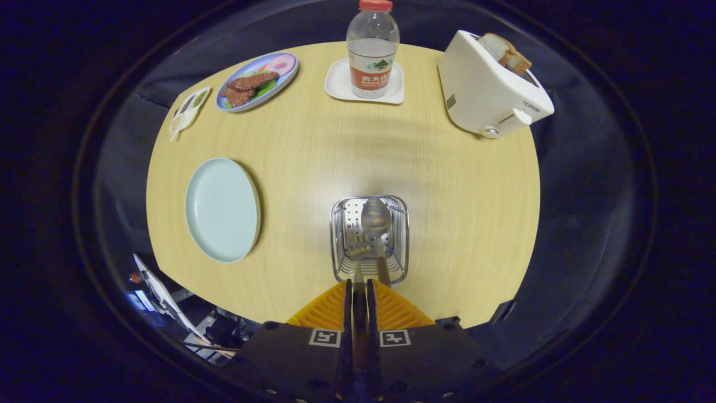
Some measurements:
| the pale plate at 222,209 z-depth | 0.265 meters |
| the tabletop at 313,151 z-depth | 0.270 meters |
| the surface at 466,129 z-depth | 0.245 meters |
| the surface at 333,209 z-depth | 0.268 meters |
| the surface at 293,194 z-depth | 0.272 meters |
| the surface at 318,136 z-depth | 0.270 meters |
